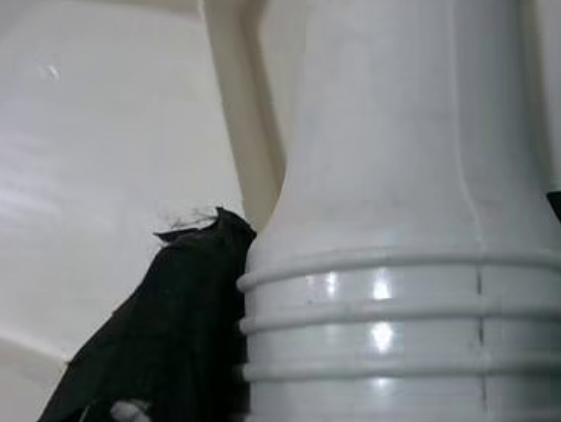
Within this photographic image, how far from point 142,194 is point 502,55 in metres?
0.102

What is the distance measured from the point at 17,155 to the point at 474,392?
15.6cm

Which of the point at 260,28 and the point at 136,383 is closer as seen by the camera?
the point at 136,383

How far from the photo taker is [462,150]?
7.4 centimetres

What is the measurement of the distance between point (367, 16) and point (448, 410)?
53 mm

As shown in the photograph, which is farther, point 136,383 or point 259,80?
point 259,80

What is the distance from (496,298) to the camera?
64 mm

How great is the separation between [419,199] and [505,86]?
0.078ft

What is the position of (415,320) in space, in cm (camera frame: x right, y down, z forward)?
(1.4, 1.2, 6.5)

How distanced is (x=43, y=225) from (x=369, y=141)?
0.120 meters

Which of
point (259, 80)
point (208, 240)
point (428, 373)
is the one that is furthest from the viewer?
point (259, 80)

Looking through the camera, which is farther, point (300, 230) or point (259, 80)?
point (259, 80)

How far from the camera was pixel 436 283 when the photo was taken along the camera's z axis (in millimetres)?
65

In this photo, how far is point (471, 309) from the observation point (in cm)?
6.4

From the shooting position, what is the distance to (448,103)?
0.077 metres

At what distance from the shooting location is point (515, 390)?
2.43 inches

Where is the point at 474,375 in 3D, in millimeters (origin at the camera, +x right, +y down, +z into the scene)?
(20, 17, 62)

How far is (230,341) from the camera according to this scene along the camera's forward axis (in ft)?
0.262

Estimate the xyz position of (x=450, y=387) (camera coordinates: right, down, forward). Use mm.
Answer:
(17, 18, 62)

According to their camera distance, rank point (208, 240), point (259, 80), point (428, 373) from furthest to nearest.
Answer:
point (259, 80) > point (208, 240) > point (428, 373)

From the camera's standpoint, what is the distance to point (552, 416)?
0.062 m

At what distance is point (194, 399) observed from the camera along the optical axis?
7.0 centimetres

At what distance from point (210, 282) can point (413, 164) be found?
29 millimetres
